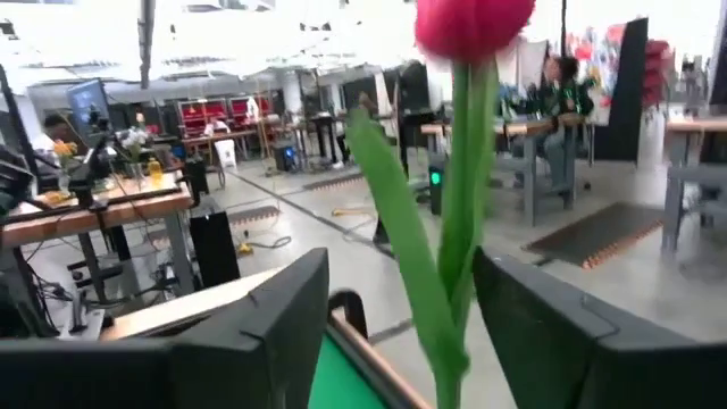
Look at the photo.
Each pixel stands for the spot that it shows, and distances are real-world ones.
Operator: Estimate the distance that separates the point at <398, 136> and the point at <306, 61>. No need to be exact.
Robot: Somewhere around 239 cm.
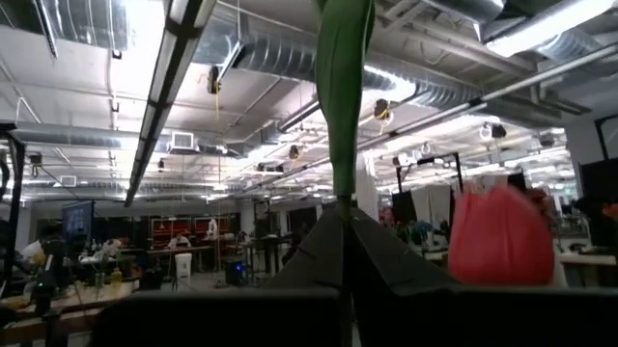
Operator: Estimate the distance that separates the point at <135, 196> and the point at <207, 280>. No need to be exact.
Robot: Somewhere around 197 cm.
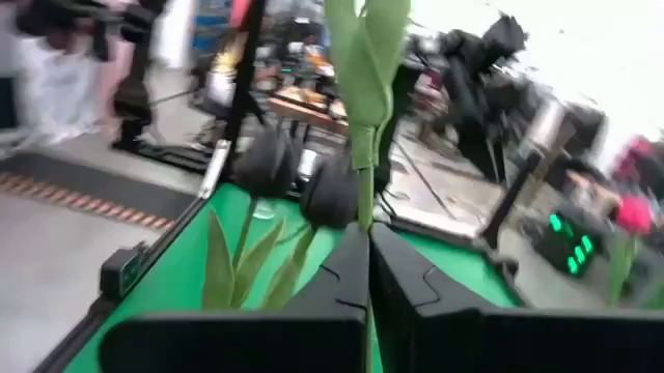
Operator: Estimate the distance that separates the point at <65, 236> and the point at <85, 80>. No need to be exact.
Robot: Somewhere around 170 cm.
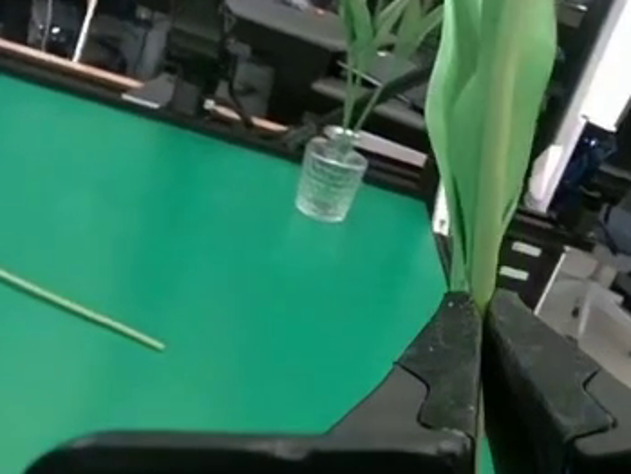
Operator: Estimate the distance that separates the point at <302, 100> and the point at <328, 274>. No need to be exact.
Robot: Somewhere around 70 cm.
